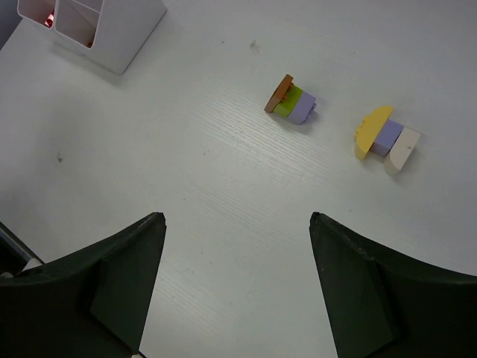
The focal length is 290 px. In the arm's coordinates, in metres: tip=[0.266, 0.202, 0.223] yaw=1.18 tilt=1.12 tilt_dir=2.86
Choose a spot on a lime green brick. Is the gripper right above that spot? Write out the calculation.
Lime green brick: pixel (285, 106)
Going straight down, the gripper lands at: (281, 239)
Gap right in the image ≈ 0.017 m
Gap up in the image ≈ 0.156 m
Image right, in the arm's axes = (cos(yaw), sin(yaw)) = (cos(1.18), sin(1.18)) = (0.381, 0.925)
Image up, in the arm's axes = (-sin(yaw), cos(yaw)) = (-0.925, 0.381)
Move = gap right × image right + gap up × image up = 0.017 × (0.381, 0.925) + 0.156 × (-0.925, 0.381) = (-0.138, 0.075) m
Goal = tip + move = (0.266, 0.202) + (-0.138, 0.075) = (0.128, 0.277) m
Distance to move = √((-0.138)² + 0.075²) = 0.157 m
Lined up (within 0.02 m)? 0.157 ≥ 0.02, so no
